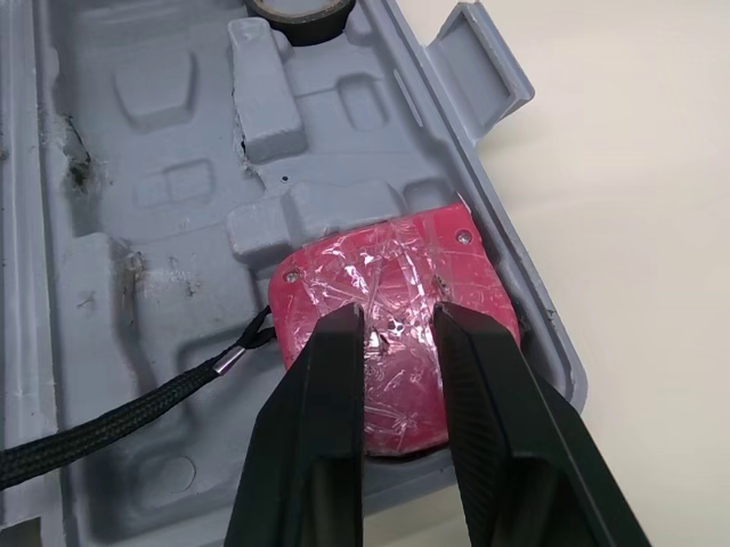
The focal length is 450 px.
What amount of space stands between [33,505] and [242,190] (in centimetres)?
9.1

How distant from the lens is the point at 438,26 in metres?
0.176

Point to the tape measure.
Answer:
(388, 275)

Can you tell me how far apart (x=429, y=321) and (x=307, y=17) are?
0.118 m

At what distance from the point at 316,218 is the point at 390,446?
0.060 metres

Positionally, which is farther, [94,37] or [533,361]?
[94,37]

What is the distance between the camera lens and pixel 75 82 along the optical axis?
0.489 ft

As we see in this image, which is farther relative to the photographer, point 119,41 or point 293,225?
point 119,41

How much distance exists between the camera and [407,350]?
0.102 m

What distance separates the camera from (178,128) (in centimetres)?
14.4

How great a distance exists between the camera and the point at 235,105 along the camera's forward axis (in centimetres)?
13.6

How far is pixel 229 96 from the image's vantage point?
15.1cm

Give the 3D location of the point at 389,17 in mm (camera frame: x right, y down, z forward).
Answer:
(9, -92, 155)

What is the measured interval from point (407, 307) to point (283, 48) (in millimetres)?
106

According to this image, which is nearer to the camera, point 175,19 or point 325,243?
point 325,243

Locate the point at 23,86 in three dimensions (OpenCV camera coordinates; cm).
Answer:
(-10.5, -5.9, 13.6)

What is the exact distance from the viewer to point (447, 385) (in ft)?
0.298

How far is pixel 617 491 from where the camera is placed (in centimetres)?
5.6
